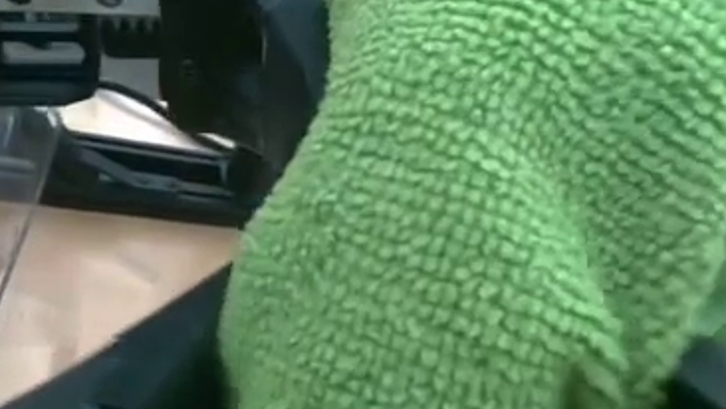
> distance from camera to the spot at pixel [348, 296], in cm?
That's 6.7 cm.
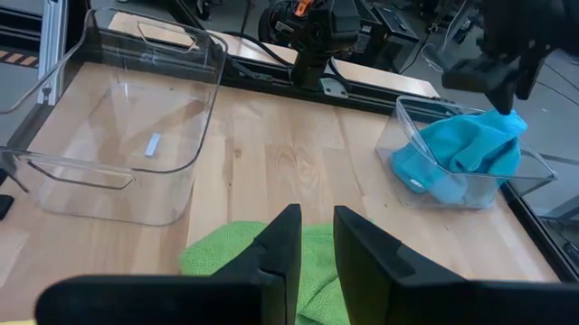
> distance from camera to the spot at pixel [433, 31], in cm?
That's 356.1 cm.
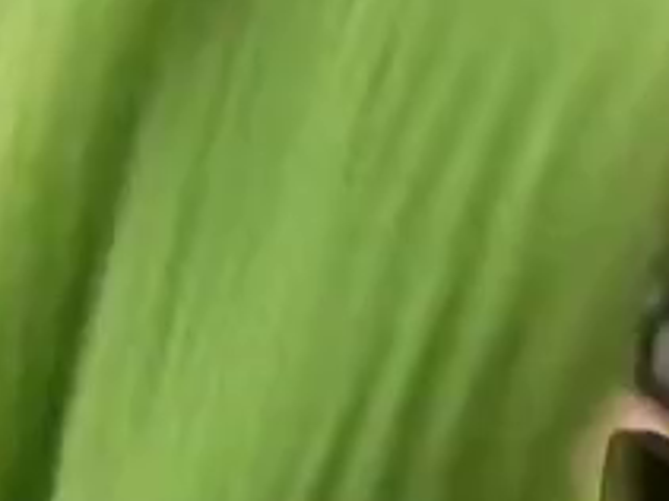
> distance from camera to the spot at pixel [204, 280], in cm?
That's 8.0 cm.
